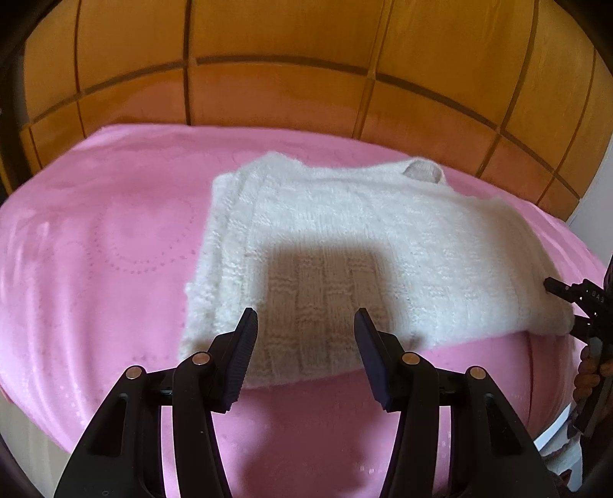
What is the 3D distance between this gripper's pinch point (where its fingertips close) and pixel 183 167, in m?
0.294

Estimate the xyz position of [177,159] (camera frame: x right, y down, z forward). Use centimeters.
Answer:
(-20.2, -14.6, 31.3)

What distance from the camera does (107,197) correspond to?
0.231 meters

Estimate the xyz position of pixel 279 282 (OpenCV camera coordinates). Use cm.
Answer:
(-1.6, 1.9, 14.7)

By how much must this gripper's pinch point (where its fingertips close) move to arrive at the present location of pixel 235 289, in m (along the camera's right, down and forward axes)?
(-0.044, -0.012, 0.015)

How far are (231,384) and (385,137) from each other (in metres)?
0.559

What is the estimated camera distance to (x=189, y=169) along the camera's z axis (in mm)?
297

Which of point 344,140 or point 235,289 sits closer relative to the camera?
point 235,289

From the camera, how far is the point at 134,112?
1.239 ft

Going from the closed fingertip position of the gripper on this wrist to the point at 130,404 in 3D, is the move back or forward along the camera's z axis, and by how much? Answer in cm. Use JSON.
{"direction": "back", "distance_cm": 8.6}

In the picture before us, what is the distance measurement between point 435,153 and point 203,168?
533 mm

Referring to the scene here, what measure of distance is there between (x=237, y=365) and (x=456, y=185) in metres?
0.525

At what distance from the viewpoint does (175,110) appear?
404 millimetres

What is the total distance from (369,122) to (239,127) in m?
0.291

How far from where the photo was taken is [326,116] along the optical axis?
45.2 cm

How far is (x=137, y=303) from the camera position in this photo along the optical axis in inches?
5.97

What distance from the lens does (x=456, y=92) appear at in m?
0.371

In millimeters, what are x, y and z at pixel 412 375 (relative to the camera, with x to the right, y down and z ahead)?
(35, 40, 64)

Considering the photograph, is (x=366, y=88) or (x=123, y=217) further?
(x=366, y=88)

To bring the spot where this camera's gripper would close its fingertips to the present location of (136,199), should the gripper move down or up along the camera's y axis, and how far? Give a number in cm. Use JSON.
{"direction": "up", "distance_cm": 10.2}

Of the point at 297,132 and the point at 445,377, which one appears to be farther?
the point at 297,132

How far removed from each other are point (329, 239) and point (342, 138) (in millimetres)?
374

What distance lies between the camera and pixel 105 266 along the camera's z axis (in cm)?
16.3

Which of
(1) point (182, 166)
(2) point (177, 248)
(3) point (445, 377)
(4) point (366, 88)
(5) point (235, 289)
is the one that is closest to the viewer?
(3) point (445, 377)

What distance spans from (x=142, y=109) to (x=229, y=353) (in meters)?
0.598

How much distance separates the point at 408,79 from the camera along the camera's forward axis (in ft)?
1.225

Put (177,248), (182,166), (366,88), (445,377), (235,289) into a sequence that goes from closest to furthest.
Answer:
(445,377) < (235,289) < (177,248) < (182,166) < (366,88)
